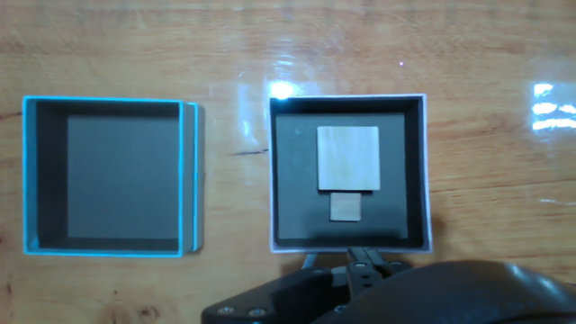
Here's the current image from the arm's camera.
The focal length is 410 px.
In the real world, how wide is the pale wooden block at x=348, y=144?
56 mm
